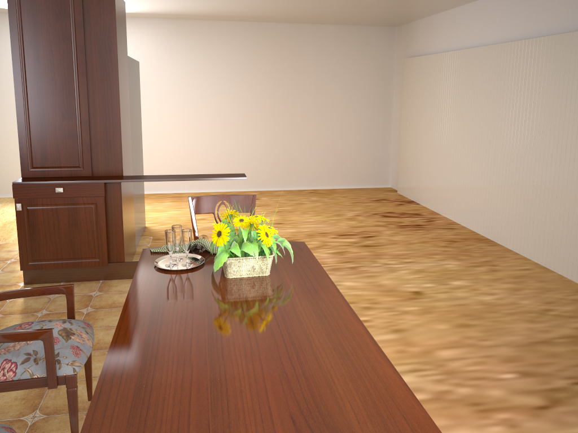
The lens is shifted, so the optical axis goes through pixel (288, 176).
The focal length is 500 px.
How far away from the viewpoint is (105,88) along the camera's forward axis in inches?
148

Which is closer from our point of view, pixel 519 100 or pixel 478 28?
pixel 519 100

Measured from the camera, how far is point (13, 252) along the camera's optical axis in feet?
14.7

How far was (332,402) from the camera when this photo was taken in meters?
1.13

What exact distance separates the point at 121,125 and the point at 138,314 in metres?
2.57

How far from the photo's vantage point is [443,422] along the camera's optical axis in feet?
7.37

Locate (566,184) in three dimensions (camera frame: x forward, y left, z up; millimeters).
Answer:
(4018, -2234, -60)

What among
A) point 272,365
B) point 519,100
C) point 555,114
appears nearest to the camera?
point 272,365

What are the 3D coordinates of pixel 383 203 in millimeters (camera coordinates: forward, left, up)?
(6719, -1273, -359)

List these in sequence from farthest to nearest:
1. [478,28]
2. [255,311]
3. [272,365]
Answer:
[478,28] > [255,311] > [272,365]

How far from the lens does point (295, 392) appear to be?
1166 mm

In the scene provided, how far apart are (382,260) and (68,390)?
3163mm

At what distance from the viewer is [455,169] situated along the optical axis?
226 inches

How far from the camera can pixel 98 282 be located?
3.82m

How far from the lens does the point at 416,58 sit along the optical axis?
6.71 m

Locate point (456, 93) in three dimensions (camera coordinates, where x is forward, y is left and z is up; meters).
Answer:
(5.68, -1.91, 0.94)

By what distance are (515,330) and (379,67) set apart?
16.9ft

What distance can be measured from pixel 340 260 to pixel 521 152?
1934 millimetres

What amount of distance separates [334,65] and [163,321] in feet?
20.9

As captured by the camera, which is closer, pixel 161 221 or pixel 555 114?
pixel 555 114

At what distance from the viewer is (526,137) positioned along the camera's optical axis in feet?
14.8

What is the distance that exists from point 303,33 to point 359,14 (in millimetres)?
1116

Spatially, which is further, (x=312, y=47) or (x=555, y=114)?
(x=312, y=47)
